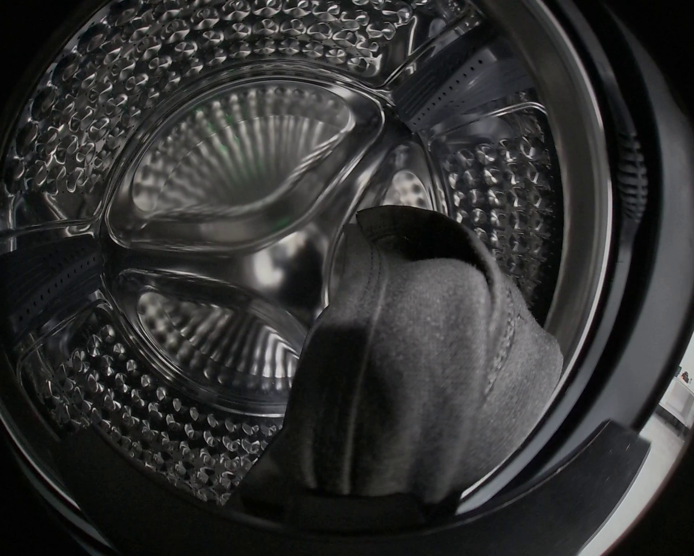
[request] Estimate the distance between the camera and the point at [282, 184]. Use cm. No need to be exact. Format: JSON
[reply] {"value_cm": 18}
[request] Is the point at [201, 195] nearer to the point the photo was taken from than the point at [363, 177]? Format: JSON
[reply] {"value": true}
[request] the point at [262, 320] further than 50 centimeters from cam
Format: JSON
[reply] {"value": false}
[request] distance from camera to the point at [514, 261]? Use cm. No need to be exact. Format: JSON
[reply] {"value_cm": 18}
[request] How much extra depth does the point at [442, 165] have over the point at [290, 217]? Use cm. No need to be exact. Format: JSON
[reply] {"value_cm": 5}
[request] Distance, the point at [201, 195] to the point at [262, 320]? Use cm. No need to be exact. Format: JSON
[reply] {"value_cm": 16}
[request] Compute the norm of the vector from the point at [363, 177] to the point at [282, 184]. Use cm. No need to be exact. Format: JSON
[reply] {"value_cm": 10}
